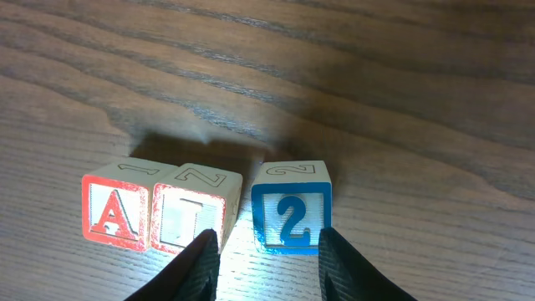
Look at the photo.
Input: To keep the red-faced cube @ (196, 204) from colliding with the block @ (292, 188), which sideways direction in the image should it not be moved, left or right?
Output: Right.
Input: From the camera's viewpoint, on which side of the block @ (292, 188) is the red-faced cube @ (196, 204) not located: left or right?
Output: Right.
